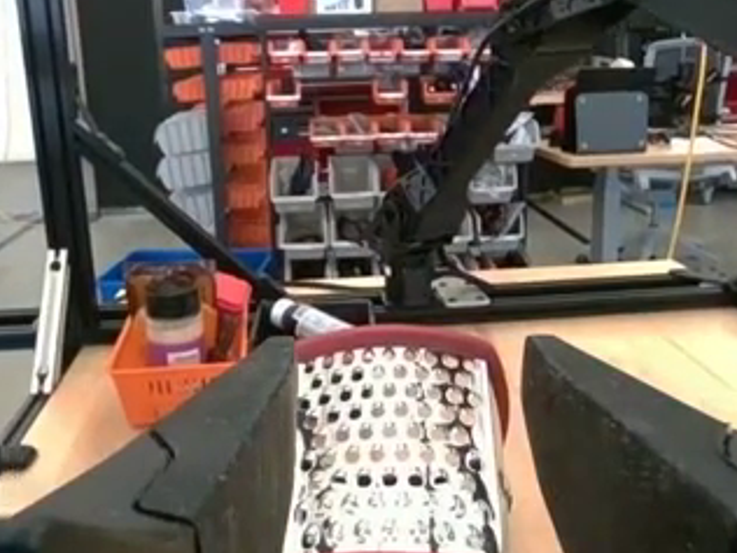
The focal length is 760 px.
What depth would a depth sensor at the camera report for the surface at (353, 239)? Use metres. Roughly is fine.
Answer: 2.6 m
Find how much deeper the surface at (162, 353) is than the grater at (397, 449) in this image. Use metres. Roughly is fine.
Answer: 0.2 m
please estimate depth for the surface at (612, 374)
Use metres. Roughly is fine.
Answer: 0.1 m
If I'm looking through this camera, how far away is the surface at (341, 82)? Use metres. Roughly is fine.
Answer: 2.6 m
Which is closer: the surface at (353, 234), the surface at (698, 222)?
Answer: The surface at (353, 234)
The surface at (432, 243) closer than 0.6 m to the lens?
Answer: No
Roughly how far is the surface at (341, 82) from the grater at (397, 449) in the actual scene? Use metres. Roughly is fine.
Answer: 2.3 m
